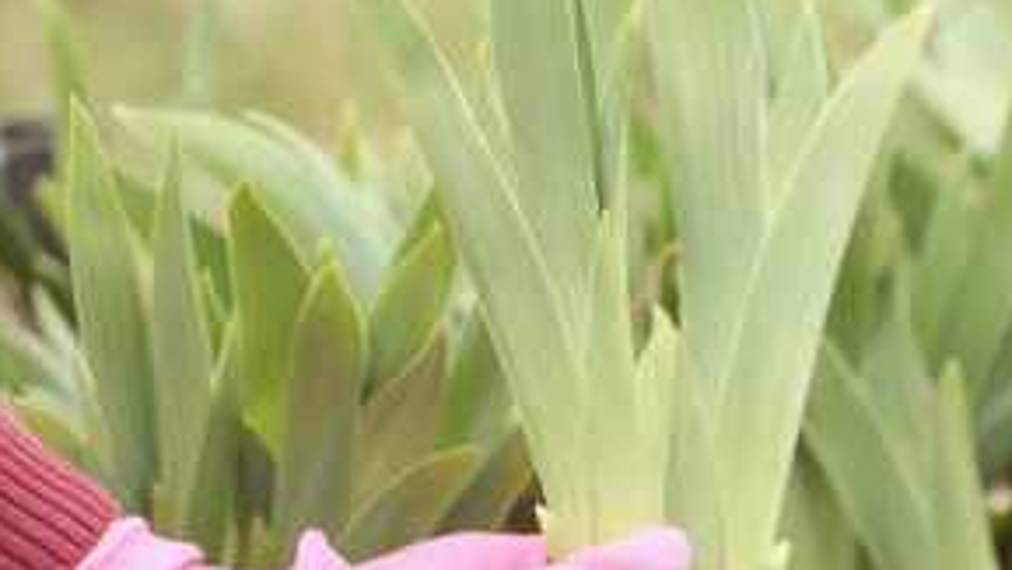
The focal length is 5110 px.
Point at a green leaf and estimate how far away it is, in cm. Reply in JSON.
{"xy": [779, 281], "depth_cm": 126.5}
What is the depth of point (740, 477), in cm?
126.9
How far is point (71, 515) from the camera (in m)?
1.263
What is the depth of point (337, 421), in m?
1.311
